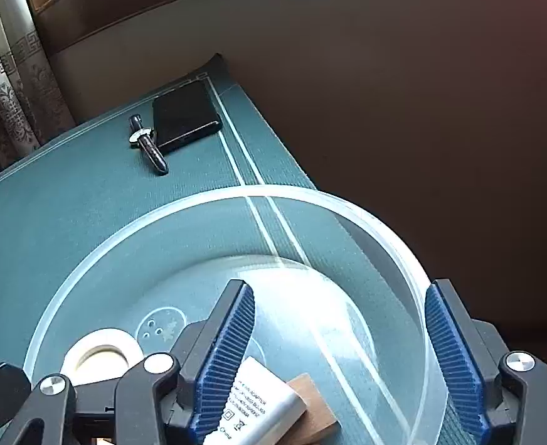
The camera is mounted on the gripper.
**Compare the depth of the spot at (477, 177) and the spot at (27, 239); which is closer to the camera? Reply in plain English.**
It's the spot at (27, 239).

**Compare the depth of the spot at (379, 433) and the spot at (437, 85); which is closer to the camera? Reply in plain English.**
It's the spot at (379, 433).

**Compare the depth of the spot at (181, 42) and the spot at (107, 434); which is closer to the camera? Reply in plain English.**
It's the spot at (107, 434).

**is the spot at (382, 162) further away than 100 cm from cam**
No

